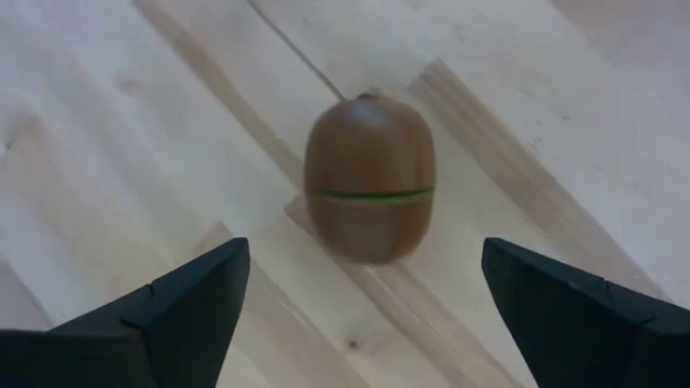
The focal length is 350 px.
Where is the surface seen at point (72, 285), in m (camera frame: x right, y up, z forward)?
(-0.167, -0.057, 0.213)

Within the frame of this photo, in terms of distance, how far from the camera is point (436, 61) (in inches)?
5.95

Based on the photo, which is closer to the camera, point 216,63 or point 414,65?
point 414,65

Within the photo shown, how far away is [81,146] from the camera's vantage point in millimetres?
199

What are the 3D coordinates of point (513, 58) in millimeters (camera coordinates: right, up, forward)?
(71, 55, 144)

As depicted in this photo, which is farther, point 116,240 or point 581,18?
point 116,240

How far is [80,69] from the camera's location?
0.632 feet

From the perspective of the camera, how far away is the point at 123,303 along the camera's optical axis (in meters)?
0.064

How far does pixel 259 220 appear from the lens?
0.588ft

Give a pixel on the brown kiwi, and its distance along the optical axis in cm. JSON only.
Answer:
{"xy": [368, 177], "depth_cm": 11.9}

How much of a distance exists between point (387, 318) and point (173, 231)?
12.4 centimetres

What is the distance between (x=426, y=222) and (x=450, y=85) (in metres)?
0.061

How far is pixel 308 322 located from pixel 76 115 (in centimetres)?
17.5

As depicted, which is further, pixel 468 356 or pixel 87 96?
pixel 87 96

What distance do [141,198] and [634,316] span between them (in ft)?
0.694

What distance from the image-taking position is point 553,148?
5.70 inches

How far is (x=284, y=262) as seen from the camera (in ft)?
0.587

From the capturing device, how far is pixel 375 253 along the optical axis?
13.2 centimetres
